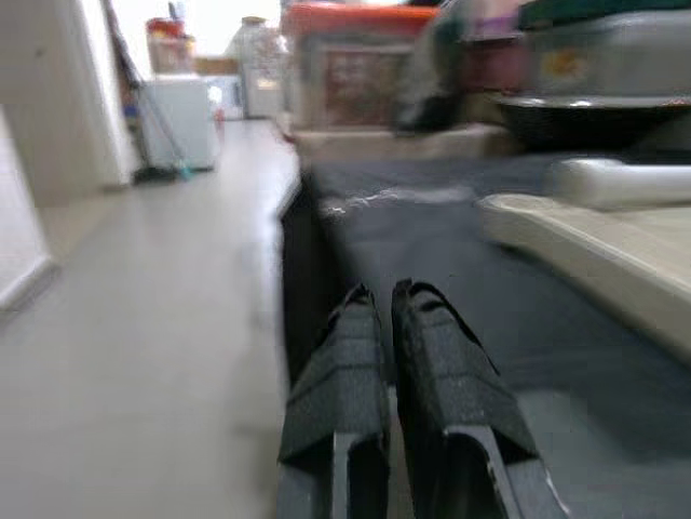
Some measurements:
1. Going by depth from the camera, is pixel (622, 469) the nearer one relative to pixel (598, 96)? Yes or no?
yes
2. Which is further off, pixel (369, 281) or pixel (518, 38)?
pixel (518, 38)
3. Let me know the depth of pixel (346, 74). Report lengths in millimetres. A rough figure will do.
1065 millimeters
